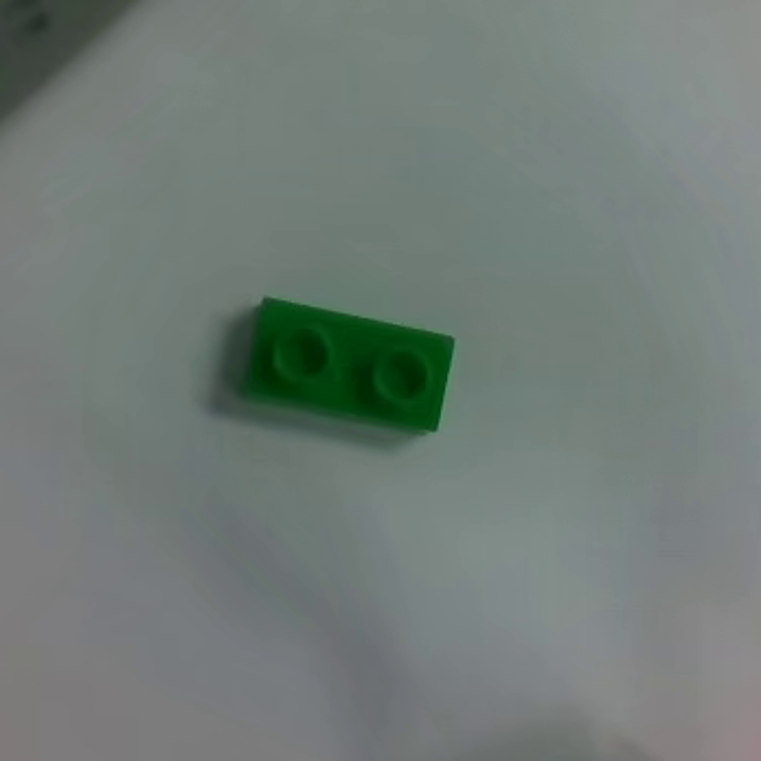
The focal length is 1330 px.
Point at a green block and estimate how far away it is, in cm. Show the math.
Pixel: (332, 362)
Edges: (254, 347), (443, 385)
Apparent span = sqrt((443 - 254)^2 + (385 - 347)^2) = 193 px
Actual span ≈ 3.0 cm
Depth = focal length * actual span / apparent span = 1330 * 3.0 / 193 = 20.7 cm
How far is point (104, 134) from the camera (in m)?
0.214
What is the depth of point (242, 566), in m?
0.210
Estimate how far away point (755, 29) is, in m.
0.225
